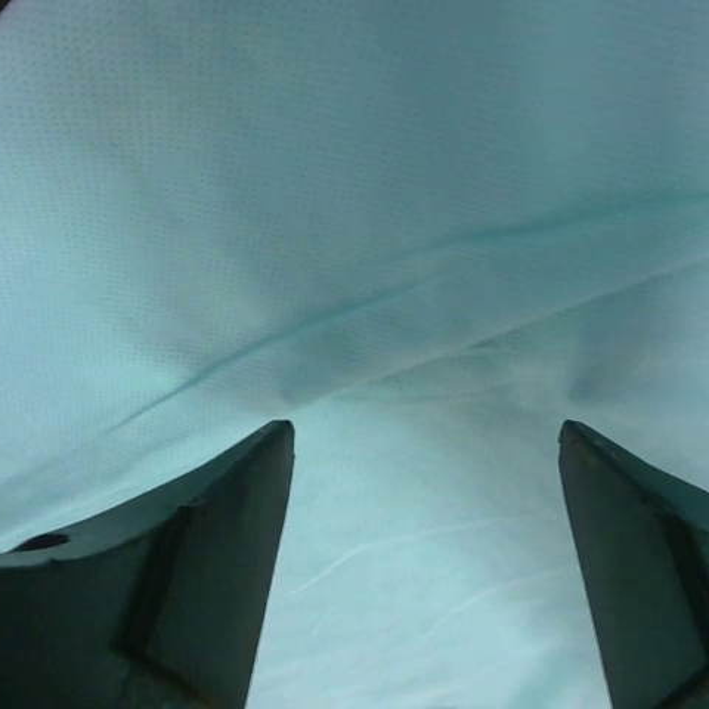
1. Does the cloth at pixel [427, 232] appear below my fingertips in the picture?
no
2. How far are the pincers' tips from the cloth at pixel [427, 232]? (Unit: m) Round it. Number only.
0.05
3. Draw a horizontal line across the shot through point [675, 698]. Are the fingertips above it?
yes
